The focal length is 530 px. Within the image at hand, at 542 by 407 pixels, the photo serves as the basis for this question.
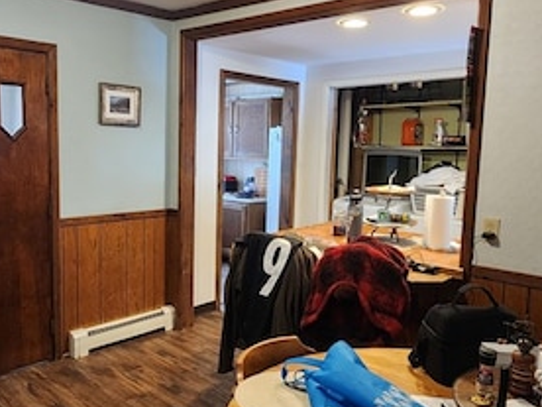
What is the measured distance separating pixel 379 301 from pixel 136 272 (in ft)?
6.93

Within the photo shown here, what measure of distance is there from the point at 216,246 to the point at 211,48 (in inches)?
64.8

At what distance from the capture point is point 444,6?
10.6 ft

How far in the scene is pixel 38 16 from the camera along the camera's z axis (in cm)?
309

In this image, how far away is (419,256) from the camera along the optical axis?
2828 mm

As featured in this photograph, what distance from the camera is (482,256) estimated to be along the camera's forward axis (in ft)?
8.17

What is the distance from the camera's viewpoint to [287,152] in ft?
18.0

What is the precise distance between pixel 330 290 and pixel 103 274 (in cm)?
192

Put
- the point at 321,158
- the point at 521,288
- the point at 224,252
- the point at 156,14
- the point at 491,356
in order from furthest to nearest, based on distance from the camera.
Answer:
the point at 224,252 > the point at 321,158 > the point at 156,14 > the point at 521,288 > the point at 491,356

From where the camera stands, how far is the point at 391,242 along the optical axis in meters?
3.09

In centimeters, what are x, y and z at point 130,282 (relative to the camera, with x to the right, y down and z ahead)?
(-104, 58, 377)

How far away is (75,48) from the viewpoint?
3285mm

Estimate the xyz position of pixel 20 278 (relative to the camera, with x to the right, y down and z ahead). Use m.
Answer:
(-1.55, 0.46, 3.12)

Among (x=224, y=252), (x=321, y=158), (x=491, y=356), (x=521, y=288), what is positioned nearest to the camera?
(x=491, y=356)

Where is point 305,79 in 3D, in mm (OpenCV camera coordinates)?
(320, -1251, 5431)

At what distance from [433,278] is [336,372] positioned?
1.31 m

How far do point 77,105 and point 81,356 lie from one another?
1658 millimetres

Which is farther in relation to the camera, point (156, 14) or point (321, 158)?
point (321, 158)

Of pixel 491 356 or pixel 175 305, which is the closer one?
pixel 491 356

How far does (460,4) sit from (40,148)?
2.63 metres

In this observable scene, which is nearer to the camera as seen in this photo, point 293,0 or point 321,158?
point 293,0

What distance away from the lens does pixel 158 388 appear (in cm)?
305

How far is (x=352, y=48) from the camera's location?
15.0ft
